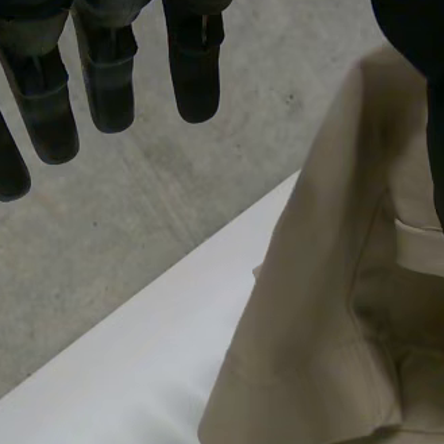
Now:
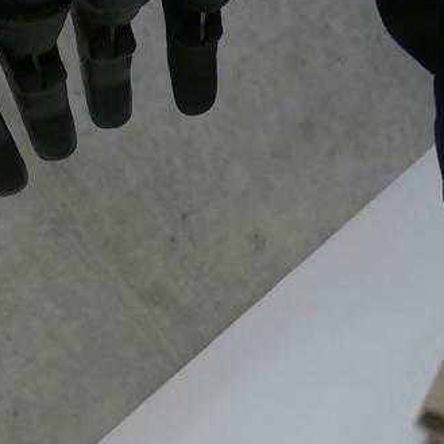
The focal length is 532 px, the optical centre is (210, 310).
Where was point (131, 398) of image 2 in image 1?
[129, 282]
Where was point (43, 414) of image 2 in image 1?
[19, 292]
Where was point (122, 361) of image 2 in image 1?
[120, 233]
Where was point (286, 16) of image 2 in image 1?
out of view
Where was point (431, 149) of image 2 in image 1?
out of view
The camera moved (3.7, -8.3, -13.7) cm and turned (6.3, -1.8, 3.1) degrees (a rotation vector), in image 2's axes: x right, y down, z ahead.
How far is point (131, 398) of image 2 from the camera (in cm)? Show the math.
Match in image 1: (129, 282)
Lens distortion: small
With the camera's turn undone = (129, 282) rotated by (-6.3, 1.8, -3.1) degrees = (146, 344)
Disparity in y = 344 - 398 = -54 px
Pixels from centre = 344 - 310 = 34 px
Depth = (focal length · move down - pixels from centre · move ahead) / disparity = (532 · (-8.3) - 34 · (-13.7)) / (-54) = (-4415.6 - (-465.8)) / (-54) = -3949.8 / (-54) = 73.1 cm
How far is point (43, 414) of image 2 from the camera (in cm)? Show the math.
Match in image 1: (19, 292)
Lens distortion: small
With the camera's turn undone = (19, 292) rotated by (-6.3, 1.8, -3.1) degrees = (38, 360)
Disparity in y = 360 - 414 = -54 px
Pixels from centre = 360 - 310 = 50 px
Depth = (focal length · move down - pixels from centre · move ahead) / disparity = (532 · (-8.3) - 50 · (-13.7)) / (-54) = (-4415.6 - (-685)) / (-54) = -3730.6 / (-54) = 69.1 cm
